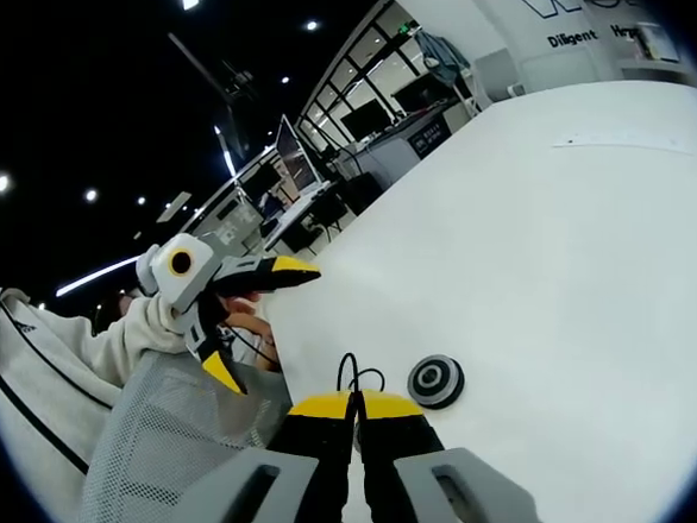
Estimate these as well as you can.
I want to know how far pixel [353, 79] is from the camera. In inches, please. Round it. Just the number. 132
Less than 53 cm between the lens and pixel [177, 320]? Yes.
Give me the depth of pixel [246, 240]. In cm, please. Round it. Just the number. 489
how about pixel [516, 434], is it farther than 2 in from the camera Yes.
